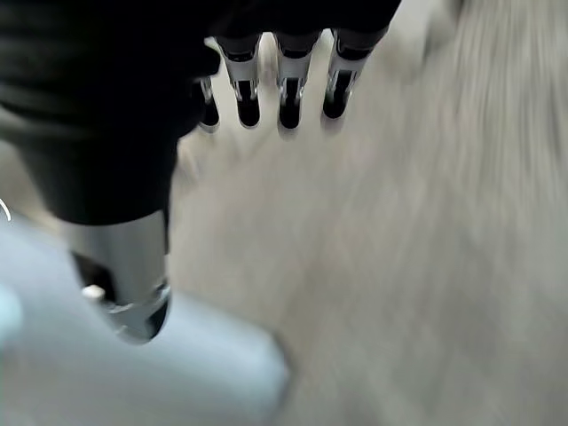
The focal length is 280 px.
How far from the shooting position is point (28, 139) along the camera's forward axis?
1.89 inches

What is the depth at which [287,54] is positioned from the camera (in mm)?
138

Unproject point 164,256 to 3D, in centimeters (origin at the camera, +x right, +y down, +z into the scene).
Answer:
(-3.1, 0.9, 8.2)

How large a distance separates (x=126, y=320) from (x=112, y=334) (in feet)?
0.94

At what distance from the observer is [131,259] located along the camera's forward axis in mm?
70

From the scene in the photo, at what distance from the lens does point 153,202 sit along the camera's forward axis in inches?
2.43

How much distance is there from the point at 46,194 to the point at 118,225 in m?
0.01

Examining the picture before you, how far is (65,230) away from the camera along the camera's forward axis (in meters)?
0.06

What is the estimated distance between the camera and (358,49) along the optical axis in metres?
0.11

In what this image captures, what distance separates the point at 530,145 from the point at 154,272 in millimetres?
424

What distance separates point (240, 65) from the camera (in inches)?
5.85

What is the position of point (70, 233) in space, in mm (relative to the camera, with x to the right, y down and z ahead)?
(-44, 2, 62)

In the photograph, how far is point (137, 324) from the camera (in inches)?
3.64

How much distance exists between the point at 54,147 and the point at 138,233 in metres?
0.02

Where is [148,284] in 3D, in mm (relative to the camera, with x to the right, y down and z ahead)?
(-35, 17, 81)

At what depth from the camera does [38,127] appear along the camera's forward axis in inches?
1.84

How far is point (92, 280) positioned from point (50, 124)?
4.2 cm
